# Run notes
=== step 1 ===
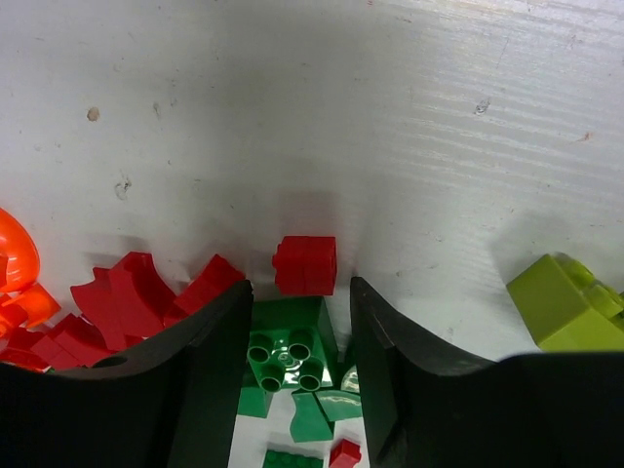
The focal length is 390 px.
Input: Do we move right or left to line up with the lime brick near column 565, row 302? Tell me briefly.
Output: Looks like right.
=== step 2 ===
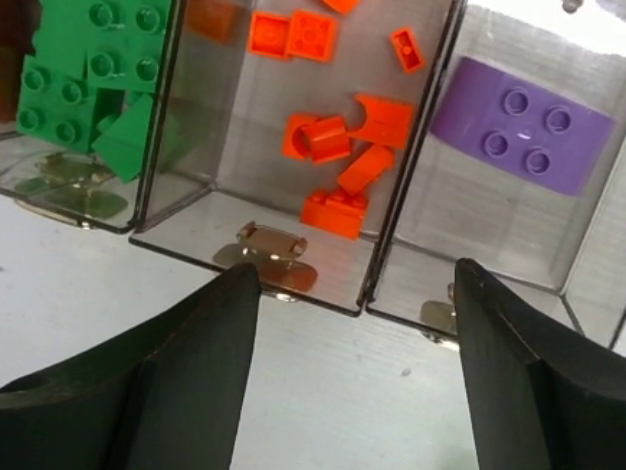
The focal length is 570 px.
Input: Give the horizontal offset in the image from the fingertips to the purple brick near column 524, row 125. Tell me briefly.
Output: That's 2.3 in to the right.
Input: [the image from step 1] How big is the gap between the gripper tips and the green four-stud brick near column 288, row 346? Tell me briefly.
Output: The gap is 0.9 in.
